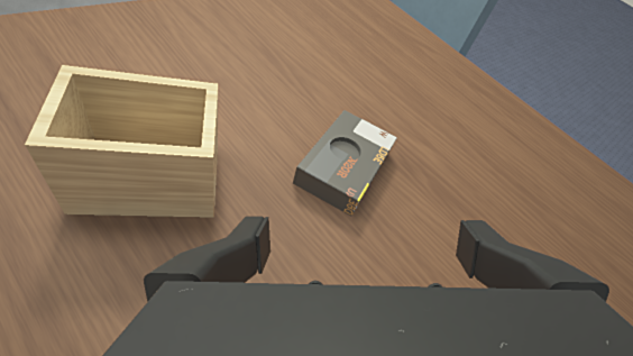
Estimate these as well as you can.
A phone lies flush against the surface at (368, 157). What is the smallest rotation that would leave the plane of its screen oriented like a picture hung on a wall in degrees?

roughly 90°

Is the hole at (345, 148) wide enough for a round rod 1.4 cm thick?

yes

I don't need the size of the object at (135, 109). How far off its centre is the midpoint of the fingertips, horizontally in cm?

roughly 14.8 cm

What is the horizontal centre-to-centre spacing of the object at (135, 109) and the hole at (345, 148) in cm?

roughly 14.3 cm

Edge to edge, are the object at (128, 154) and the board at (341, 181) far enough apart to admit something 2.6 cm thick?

yes

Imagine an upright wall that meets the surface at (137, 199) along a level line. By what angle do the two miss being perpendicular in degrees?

roughly 90°

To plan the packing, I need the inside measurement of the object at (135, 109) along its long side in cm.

roughly 7.4 cm

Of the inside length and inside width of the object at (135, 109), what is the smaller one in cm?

roughly 5.2 cm

